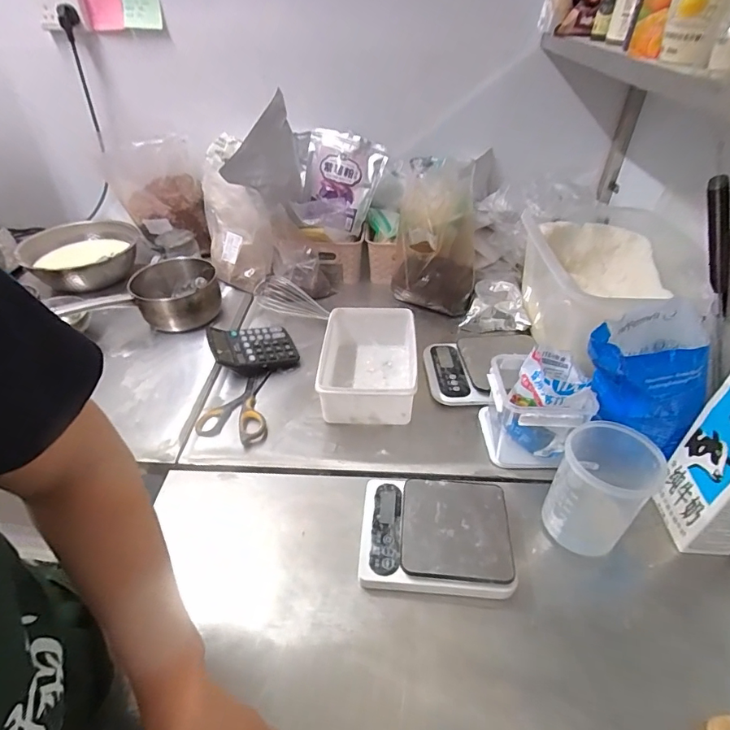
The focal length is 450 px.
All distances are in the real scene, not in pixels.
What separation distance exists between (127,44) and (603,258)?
104.3 centimetres

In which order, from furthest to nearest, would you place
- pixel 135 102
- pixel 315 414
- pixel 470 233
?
pixel 135 102 > pixel 470 233 > pixel 315 414

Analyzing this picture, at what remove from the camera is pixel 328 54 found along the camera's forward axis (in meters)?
0.906

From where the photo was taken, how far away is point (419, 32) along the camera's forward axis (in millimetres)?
786

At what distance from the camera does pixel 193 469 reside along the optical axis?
0.629 metres

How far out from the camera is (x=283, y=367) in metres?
0.781

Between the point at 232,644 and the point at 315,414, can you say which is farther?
the point at 315,414

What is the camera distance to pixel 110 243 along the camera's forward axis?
1079 millimetres

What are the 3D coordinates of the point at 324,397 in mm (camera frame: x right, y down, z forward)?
(-59, 47, 663)

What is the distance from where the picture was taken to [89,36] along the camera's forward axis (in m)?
0.919

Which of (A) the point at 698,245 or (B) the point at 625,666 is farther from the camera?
(A) the point at 698,245

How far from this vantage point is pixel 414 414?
713mm

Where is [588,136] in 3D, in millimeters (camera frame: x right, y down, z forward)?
(467, -476, 941)

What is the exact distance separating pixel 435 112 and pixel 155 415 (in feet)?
2.690

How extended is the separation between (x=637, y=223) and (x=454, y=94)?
0.440 metres

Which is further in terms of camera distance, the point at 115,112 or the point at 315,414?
the point at 115,112

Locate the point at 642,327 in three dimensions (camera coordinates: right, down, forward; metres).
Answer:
(0.363, -0.049, 0.588)

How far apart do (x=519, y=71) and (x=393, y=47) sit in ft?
0.840

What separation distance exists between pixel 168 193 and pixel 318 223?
0.363 metres

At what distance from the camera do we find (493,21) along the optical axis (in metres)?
0.708

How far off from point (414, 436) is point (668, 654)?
1.227ft

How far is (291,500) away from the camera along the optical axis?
590 millimetres

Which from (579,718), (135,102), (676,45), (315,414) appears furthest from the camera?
(135,102)
